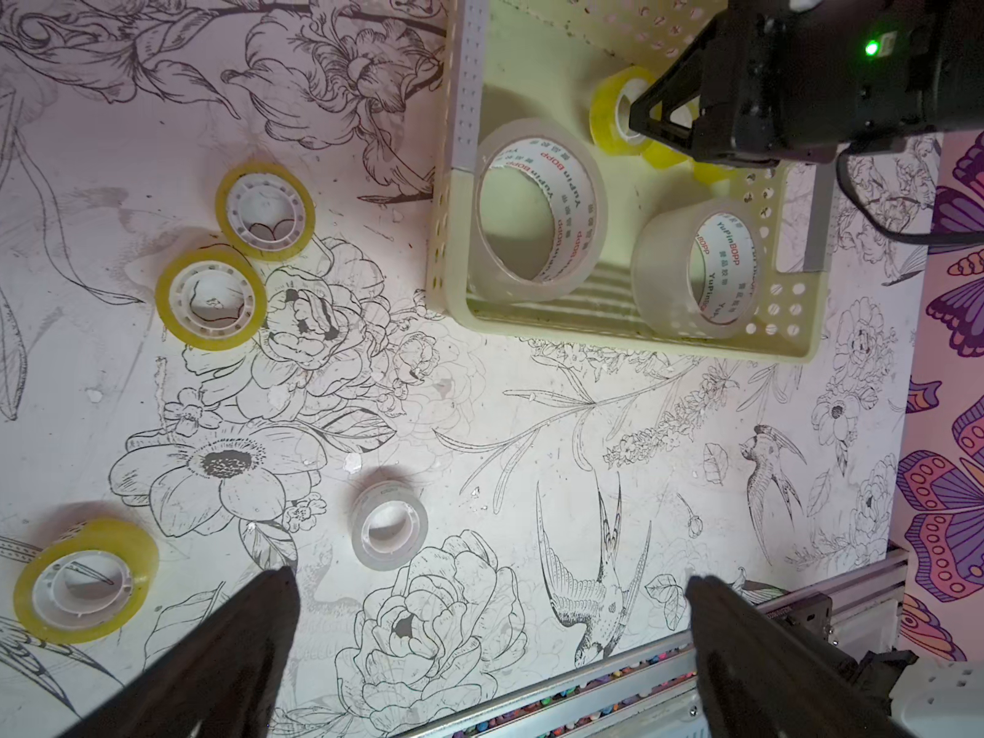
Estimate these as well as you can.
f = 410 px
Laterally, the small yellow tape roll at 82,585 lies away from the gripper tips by 0.20 metres to the left.
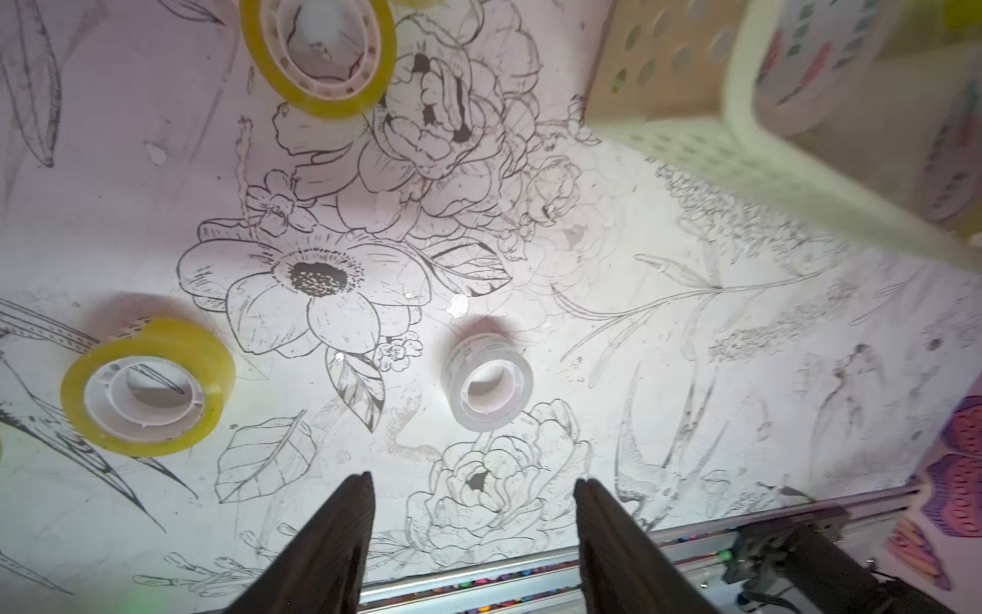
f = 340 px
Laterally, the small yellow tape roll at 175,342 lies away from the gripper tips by 0.11 metres to the left.
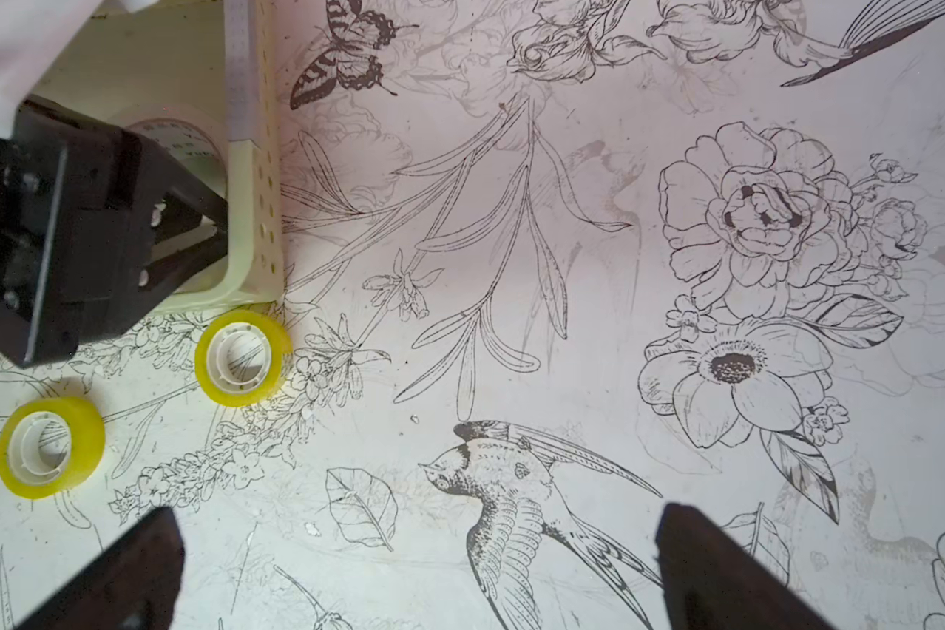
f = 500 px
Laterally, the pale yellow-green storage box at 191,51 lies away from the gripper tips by 0.15 metres to the left.
